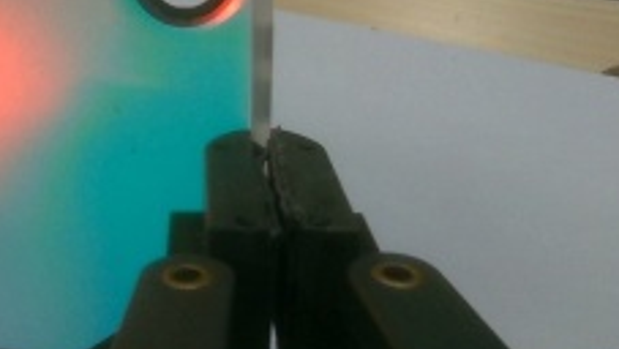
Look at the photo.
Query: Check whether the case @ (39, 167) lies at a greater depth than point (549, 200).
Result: nope
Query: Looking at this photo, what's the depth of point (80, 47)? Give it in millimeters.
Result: about 83 millimeters
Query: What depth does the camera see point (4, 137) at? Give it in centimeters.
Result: about 8.4 centimeters
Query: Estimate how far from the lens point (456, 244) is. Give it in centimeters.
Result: about 28.6 centimeters
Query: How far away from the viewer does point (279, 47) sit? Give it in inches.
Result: about 14.4 inches
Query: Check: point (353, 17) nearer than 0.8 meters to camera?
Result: yep
